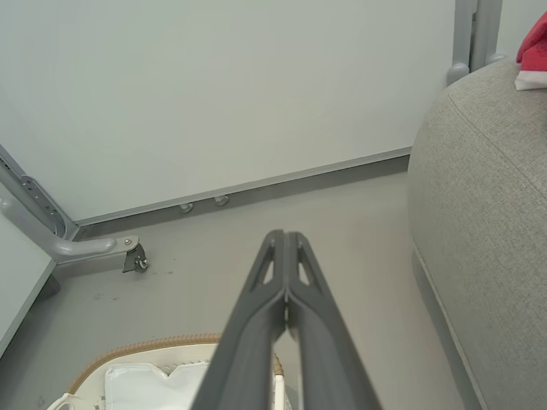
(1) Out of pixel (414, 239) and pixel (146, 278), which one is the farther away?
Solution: pixel (146, 278)
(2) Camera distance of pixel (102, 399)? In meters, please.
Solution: 0.449 m
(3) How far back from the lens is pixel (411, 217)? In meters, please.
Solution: 0.482 m
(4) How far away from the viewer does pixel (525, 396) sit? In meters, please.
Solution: 0.235 m
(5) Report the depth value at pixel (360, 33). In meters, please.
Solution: 0.592 m
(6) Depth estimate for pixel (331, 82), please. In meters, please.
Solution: 0.647 m
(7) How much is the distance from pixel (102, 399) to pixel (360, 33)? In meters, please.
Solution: 0.703 m
